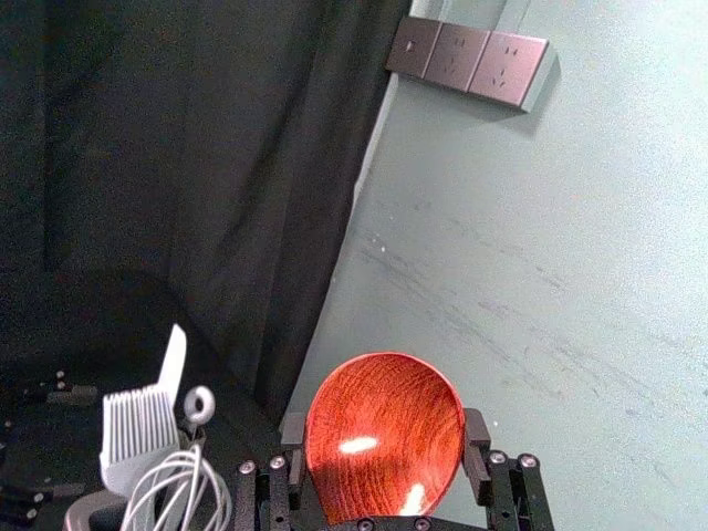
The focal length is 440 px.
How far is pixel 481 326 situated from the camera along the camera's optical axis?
679 mm

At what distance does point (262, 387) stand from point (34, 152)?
60.4 centimetres

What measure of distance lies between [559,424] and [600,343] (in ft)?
0.427

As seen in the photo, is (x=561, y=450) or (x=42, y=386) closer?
(x=42, y=386)

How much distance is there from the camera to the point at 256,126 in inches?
28.75

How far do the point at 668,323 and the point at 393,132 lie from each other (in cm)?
51.2

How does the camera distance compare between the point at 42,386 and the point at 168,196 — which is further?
the point at 168,196

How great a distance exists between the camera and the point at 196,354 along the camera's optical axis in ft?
2.119

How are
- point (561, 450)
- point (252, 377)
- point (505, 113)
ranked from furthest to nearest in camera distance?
point (252, 377) > point (505, 113) > point (561, 450)

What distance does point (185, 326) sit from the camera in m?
0.698

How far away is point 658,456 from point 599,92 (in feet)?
1.513

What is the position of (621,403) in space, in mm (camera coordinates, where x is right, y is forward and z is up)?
(342, 552, -175)

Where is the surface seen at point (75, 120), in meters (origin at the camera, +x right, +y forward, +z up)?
(-0.395, 0.613, 0.209)

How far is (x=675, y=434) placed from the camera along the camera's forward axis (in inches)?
20.25

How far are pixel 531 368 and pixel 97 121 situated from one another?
0.726m

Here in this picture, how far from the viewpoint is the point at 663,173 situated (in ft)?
1.691

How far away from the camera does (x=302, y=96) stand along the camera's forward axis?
0.737m

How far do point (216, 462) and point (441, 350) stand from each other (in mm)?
395

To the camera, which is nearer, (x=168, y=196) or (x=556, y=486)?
(x=556, y=486)

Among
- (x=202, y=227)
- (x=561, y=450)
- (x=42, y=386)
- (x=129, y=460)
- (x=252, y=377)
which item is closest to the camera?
(x=129, y=460)

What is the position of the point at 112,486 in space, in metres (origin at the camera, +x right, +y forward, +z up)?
(-0.116, 0.207, -0.106)

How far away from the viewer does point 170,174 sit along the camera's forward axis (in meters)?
0.717

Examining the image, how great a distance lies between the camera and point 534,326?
624 millimetres
